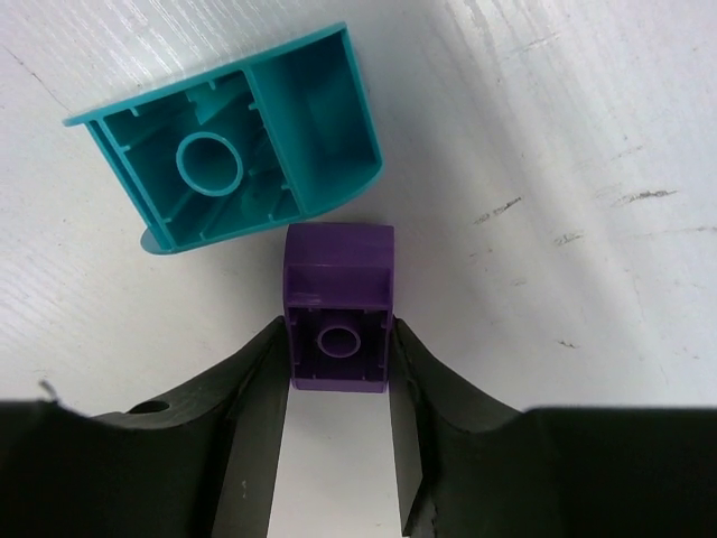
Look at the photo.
Who's farther from the camera here, point x=576, y=186 or point x=497, y=36? Tell me briefly.
Point x=576, y=186, I'd say.
Give me the depth of point x=224, y=177. No need to be exact. Tell me briefly.
90mm from the camera.
distance from camera to point x=353, y=341? No need to be exact. Tell me briefly.
It's about 138mm away.
Please verify whether the lens is less than 60mm from point x=320, y=163.
Nope.
What's the z-distance of point x=556, y=16 from the camera? No need to be exact. Tell me briefly.
104mm from the camera.
distance camera point x=327, y=209
No need to be exact. Tell me briefly.
90mm, roughly.
